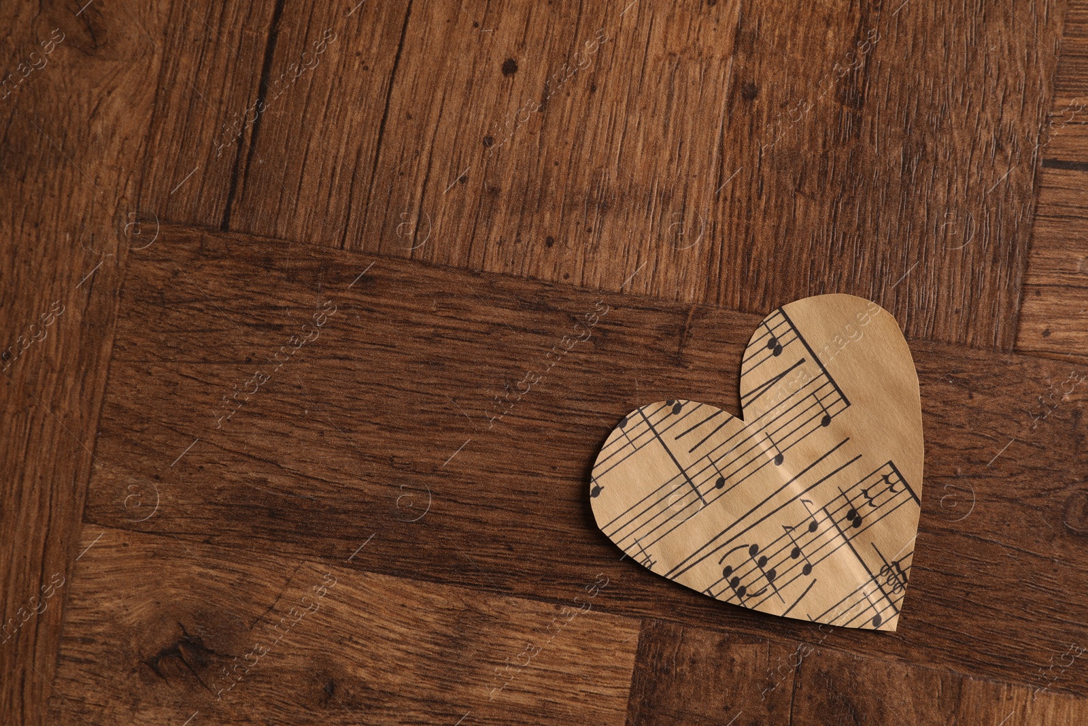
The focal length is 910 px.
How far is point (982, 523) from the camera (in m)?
0.18
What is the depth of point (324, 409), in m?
0.18
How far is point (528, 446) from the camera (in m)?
0.18
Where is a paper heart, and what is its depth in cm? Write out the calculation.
Pixel: (783, 471)
Edges: (645, 566), (916, 380)
Span in pixels = sqrt((916 - 645)**2 + (566 - 380)**2) = 329 px
Real span ~ 6.4 cm
Depth = focal length * real span / span in pixels = 910 * 6.4 / 329 = 17.7 cm
